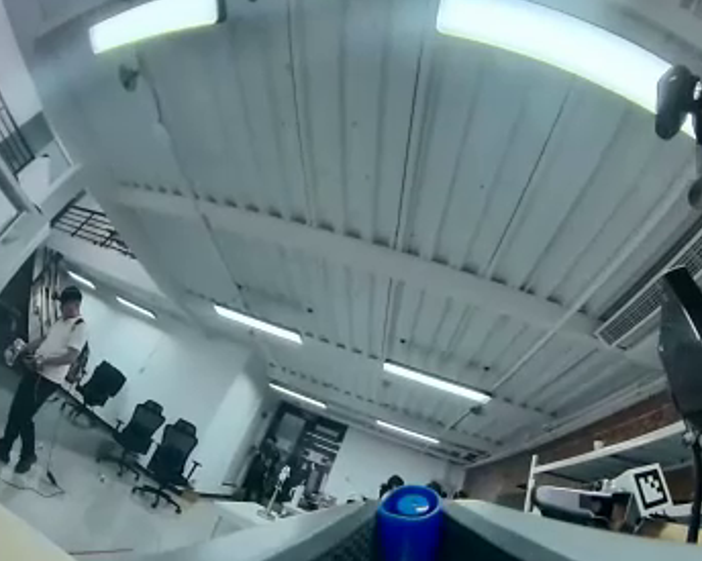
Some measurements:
Query: the depth at the spot at (390,415)?
Options: 429cm | 904cm
Result: 429cm
Query: What's the length of the vector from the spot at (390,415) to the spot at (374,268)?
Options: 131cm | 285cm
Result: 285cm
Query: How far off is the spot at (409,58) from whoever took this picture?
Options: 143cm | 78cm
Result: 143cm
Query: How far off is the spot at (186,194) from the spot at (462,431)?
Options: 258cm | 144cm | 81cm | 460cm
Result: 460cm
Query: How far away does the spot at (374,268) sit from the point where this was shot?
Options: 505cm | 242cm | 1056cm
Result: 242cm
